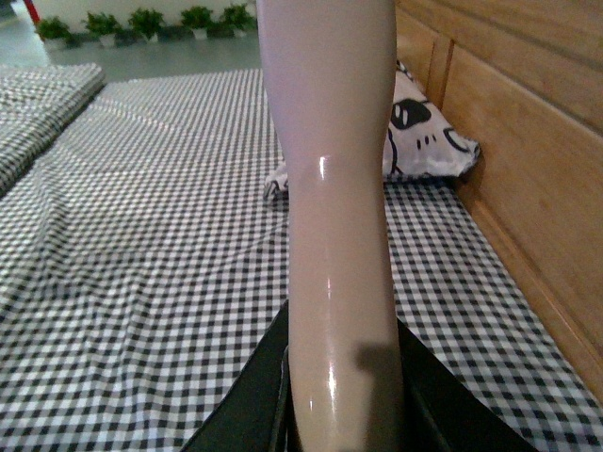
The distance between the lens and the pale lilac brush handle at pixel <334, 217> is 0.083 metres.
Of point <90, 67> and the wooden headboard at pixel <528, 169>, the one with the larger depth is point <90, 67>.
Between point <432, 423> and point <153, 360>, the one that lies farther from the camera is point <153, 360>.
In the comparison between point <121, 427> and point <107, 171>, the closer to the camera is point <121, 427>.
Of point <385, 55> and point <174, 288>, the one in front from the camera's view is point <385, 55>.
